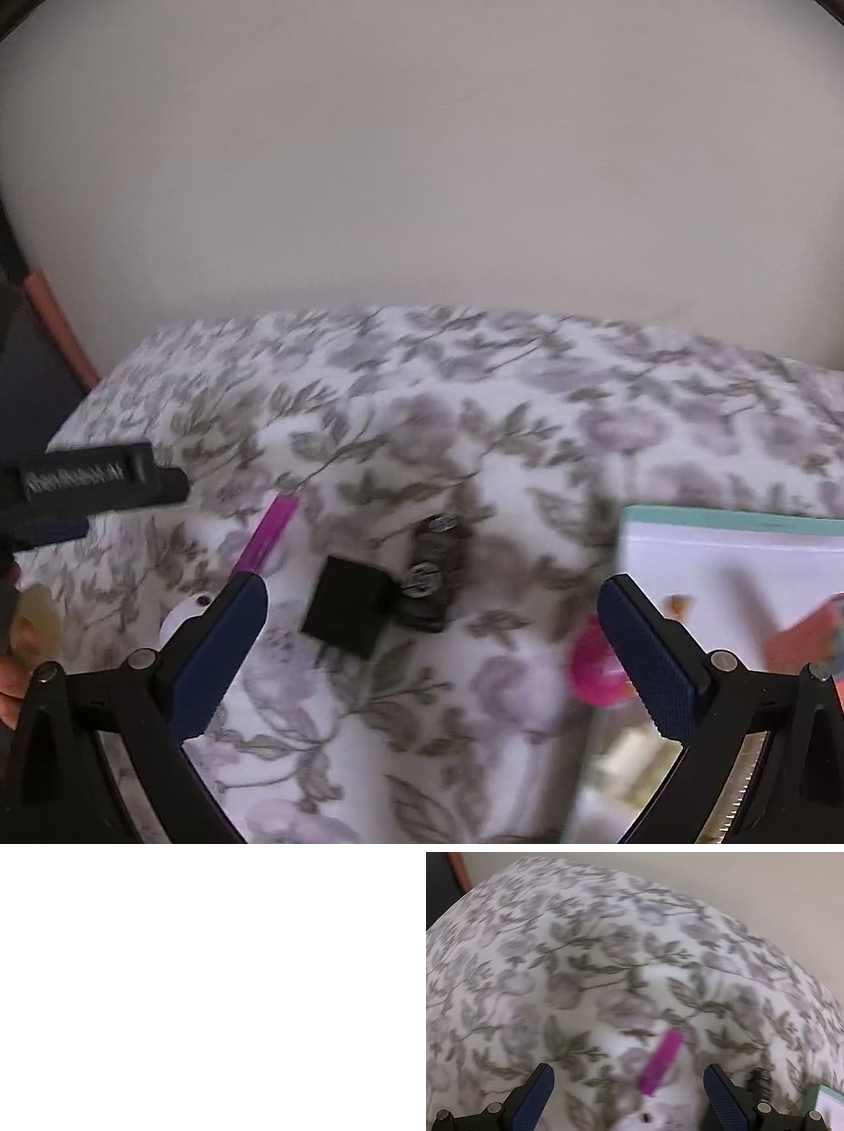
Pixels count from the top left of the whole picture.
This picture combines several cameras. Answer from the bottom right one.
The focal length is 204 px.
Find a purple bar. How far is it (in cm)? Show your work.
Pixel: (661, 1062)
Edges: (651, 1056), (669, 1068)
Size in the image = √((669 − 651)² + (1068 − 1056)²) = 22 px
Actual size ≈ 2.3 cm
Depth = focal length × actual size ÷ size in the image = 204 × 2.3 ÷ 22 = 21.3 cm
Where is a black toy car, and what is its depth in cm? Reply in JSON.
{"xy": [761, 1081], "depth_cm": 18.6}
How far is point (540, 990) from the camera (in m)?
0.247
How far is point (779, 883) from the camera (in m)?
0.232
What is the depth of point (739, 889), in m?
0.294
